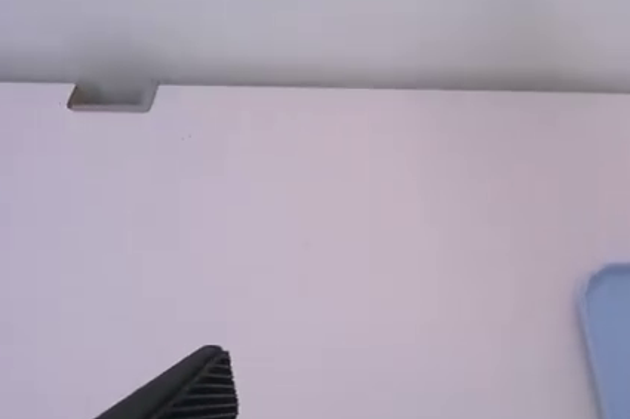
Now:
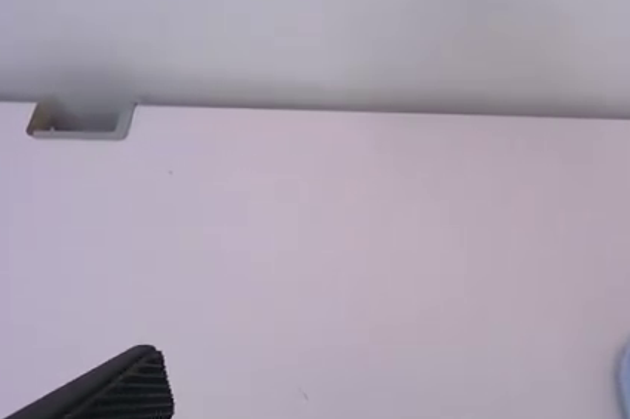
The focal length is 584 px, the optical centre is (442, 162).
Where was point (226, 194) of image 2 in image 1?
[232, 153]
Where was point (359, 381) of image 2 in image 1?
[343, 302]
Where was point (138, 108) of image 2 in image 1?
[161, 87]
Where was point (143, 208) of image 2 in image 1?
[161, 164]
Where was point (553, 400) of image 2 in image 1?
[519, 321]
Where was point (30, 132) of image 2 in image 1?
[69, 106]
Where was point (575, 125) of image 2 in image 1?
[549, 95]
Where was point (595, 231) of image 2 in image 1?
[563, 183]
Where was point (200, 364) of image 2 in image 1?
[206, 287]
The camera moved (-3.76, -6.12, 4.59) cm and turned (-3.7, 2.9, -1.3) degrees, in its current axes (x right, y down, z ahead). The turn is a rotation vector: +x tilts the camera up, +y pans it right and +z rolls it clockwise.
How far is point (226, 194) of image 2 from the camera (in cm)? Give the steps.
Match in image 1: (232, 153)
Lens distortion: small
Without the rotation = (232, 153) rotated by (3.7, -2.9, 1.3) degrees = (198, 109)
Disparity in y = 109 − 194 = -85 px
Pixels from centre = 109 − 162 = -53 px
Depth = (focal length × move down − pixels from centre × move ahead) ÷ disparity = (584 × (-6.12) − (-53) × 4.59) ÷ (-85) = (-3574.08 − (-243.27)) ÷ (-85) = -3330.81 ÷ (-85) = 39.2 cm
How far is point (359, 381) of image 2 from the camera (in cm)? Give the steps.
Match in image 1: (343, 302)
Lens distortion: small
Without the rotation = (343, 302) rotated by (3.7, -2.9, 1.3) degrees = (311, 261)
Disparity in y = 261 − 381 = -120 px
Pixels from centre = 261 − 162 = 99 px
Depth = (focal length × move down − pixels from centre × move ahead) ÷ disparity = (584 × (-6.12) − 99 × 4.59) ÷ (-120) = (-3574.08 − 454.41) ÷ (-120) = -4028.49 ÷ (-120) = 33.6 cm
